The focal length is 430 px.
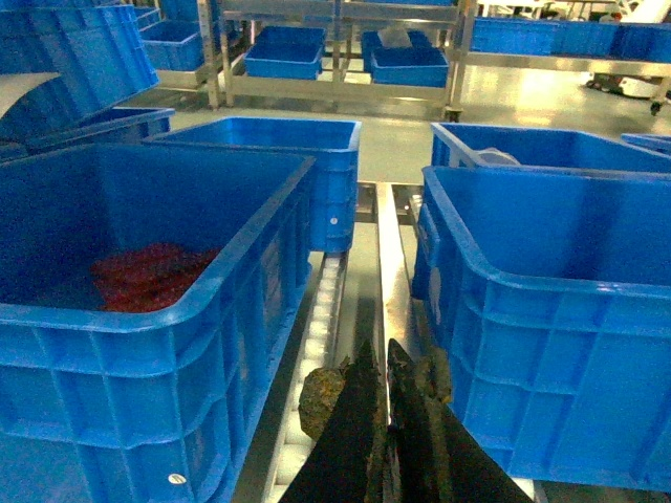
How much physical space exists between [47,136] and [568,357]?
75.2cm

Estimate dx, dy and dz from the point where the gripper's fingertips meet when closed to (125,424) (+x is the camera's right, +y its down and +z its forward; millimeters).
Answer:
(-123, 63, 118)

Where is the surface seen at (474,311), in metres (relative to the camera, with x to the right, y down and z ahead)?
(0.081, 0.032, 0.266)

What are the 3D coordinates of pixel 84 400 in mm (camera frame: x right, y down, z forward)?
(-136, 73, 219)

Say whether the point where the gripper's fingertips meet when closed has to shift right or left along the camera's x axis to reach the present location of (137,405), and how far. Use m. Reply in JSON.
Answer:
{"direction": "left", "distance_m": 0.115}

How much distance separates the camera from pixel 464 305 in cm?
28.3

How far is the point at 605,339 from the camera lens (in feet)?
0.854

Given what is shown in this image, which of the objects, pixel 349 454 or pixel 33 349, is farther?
pixel 33 349

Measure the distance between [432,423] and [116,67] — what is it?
38.73 inches

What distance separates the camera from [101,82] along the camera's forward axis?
2.585 feet

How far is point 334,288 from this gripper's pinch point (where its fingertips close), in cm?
50.4

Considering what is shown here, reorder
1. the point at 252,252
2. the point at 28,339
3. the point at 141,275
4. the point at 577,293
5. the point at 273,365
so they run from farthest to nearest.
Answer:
the point at 141,275
the point at 273,365
the point at 252,252
the point at 577,293
the point at 28,339

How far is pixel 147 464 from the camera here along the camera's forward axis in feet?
0.781

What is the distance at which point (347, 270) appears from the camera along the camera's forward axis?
69.3 cm

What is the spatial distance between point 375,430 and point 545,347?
222 millimetres

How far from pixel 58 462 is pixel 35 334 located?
9.3 cm

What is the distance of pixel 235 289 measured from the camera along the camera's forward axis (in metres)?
0.277

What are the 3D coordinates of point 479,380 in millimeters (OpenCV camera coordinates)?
(90, 81, 285)

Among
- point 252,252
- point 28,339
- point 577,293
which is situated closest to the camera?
point 28,339

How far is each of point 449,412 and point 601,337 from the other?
0.757ft

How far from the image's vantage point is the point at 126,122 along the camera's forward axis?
2.754 ft

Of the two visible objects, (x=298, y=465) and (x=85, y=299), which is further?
(x=85, y=299)

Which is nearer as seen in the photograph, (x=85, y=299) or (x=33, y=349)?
(x=33, y=349)

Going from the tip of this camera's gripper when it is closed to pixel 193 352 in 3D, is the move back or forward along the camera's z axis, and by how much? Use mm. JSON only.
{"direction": "forward", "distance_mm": 116}

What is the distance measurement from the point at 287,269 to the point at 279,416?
164 mm

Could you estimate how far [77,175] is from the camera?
580 millimetres

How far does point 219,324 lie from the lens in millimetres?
243
